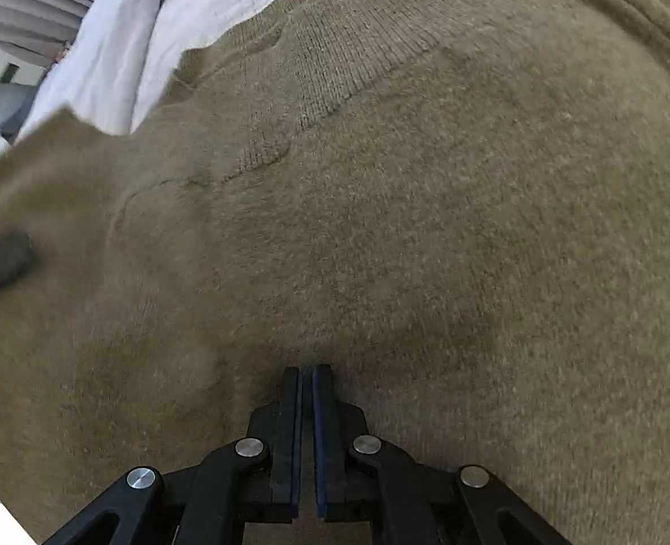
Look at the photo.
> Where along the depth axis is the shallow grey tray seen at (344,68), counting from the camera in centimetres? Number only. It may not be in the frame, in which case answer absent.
absent
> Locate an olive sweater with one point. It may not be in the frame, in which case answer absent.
(426,216)
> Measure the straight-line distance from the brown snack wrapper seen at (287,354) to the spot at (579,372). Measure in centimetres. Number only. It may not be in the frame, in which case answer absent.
absent
